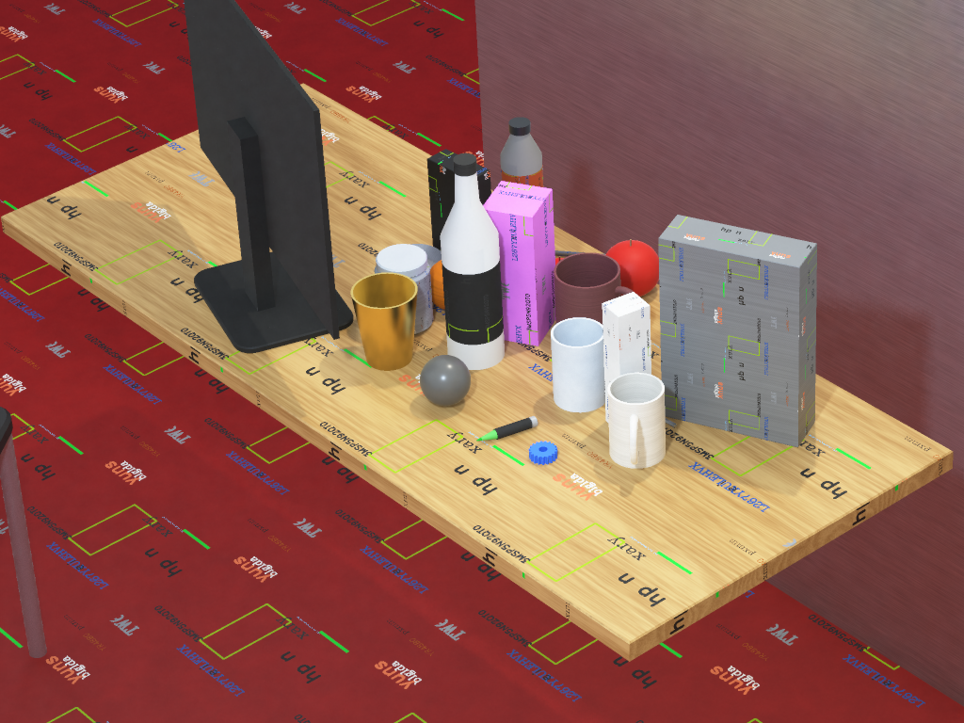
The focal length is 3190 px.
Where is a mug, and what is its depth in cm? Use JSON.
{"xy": [578, 364], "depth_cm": 408.7}
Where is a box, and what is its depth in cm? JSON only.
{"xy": [525, 259], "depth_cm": 418.8}
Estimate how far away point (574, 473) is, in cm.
401.9
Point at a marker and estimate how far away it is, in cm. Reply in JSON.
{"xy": [510, 428], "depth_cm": 408.6}
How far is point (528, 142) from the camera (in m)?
4.42
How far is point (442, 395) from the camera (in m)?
4.12
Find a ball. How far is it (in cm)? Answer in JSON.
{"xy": [445, 380], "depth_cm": 411.2}
